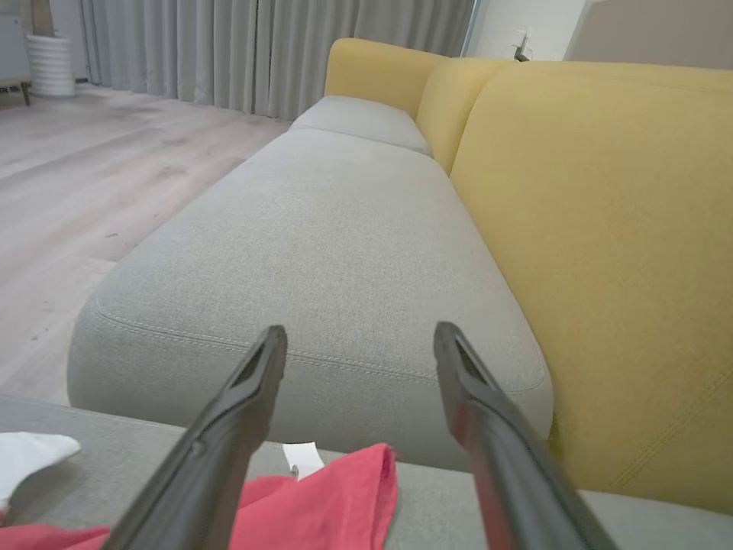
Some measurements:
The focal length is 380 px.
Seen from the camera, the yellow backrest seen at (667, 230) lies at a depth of 0.4m.
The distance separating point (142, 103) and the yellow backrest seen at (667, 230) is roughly 3.2m.
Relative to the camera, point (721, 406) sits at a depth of 0.3m.
